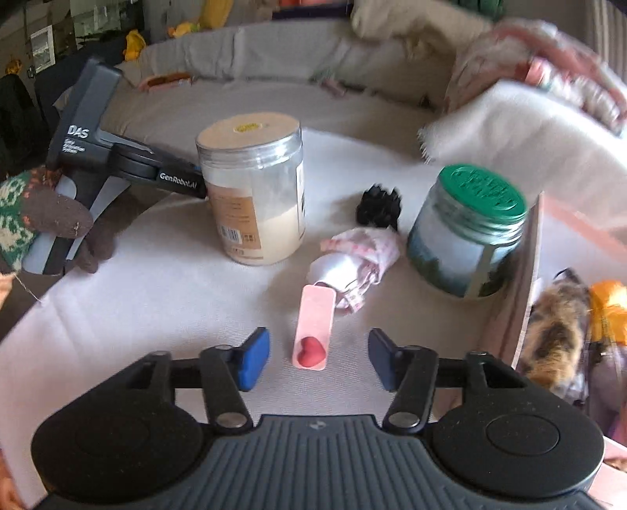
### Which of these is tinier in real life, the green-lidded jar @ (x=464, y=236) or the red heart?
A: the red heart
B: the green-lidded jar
A: the red heart

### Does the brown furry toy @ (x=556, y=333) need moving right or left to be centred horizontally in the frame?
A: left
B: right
A: left

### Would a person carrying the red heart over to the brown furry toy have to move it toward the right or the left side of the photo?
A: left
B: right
B: right

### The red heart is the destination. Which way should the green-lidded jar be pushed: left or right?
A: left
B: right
A: left

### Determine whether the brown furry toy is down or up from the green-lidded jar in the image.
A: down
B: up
A: down

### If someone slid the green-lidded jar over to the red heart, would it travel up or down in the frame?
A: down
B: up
A: down

